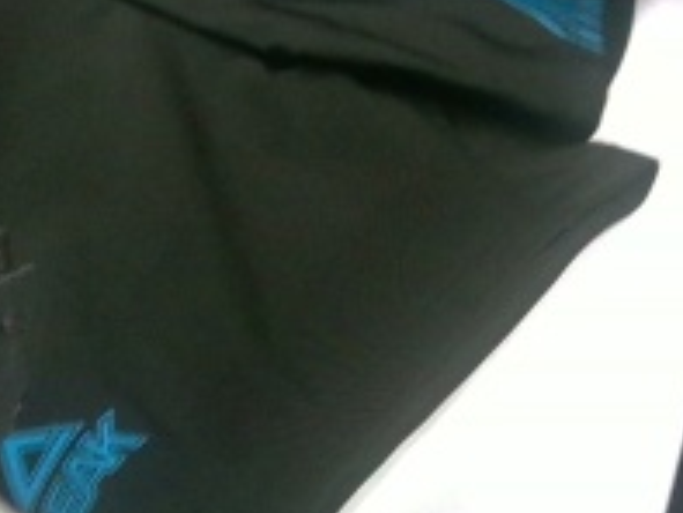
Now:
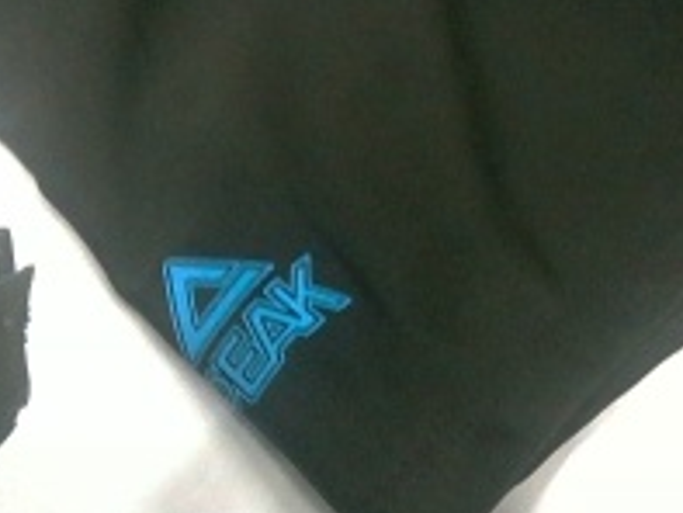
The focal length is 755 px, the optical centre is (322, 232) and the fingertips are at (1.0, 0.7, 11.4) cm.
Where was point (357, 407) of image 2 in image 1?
out of view
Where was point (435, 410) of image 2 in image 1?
[220, 511]
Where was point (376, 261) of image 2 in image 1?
[165, 404]
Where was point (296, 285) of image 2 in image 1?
[102, 435]
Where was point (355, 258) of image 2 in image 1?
[149, 404]
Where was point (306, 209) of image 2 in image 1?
[109, 374]
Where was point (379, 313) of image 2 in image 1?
[170, 444]
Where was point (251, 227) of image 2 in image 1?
[65, 397]
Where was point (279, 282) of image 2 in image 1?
[88, 435]
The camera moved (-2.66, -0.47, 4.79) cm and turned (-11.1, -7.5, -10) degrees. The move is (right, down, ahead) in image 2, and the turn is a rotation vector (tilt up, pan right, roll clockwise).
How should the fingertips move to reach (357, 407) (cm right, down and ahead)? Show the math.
Match in image 1: out of view, so can't triangulate
Depth by eye ≈ 12.6 cm
Right of the camera = (x − centre x) × depth ÷ focal length = (357 − 322) × 12.6 ÷ 755 = 0.6 cm
Down from the camera = (y − centre y) × depth ÷ focal length = (407 − 232) × 12.6 ÷ 755 = 2.9 cm
Offset = (right, down, depth) − fingertips = (0.6, 2.9, 12.6) − (1.0, 0.7, 11.4) = (-0.4, 2.2, 1.2) cm
Between the fingers? no
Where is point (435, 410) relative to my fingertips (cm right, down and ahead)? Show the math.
Match in image 1: (220, 511)
Lens distortion: small
Corrected for the turn = (220, 511) rotated by (11.1, 7.5, 10) degrees = (290, 340)
Parallax in x = 290 − 435 = -145 px
Pixels from centre = 290 − 322 = -32 px
Depth = (focal length × move right − pixels from centre × move ahead) ÷ parallax = (755 × (-2.66) − (-32) × 4.79) ÷ (-145) = (-2008.3 − (-153.28)) ÷ (-145) = -1855.02 ÷ (-145) = 12.8 cm
Right of the camera = (x − centre x) × depth ÷ focal length = (435 − 322) × 12.8 ÷ 755 = 1.9 cm
Down from the camera = (y − centre y) × depth ÷ focal length = (410 − 232) × 12.8 ÷ 755 = 3.0 cm
Offset = (right, down, depth) − fingertips = (1.9, 3.0, 12.8) − (1.0, 0.7, 11.4) = (0.9, 2.3, 1.4) cm
Between the fingers? no
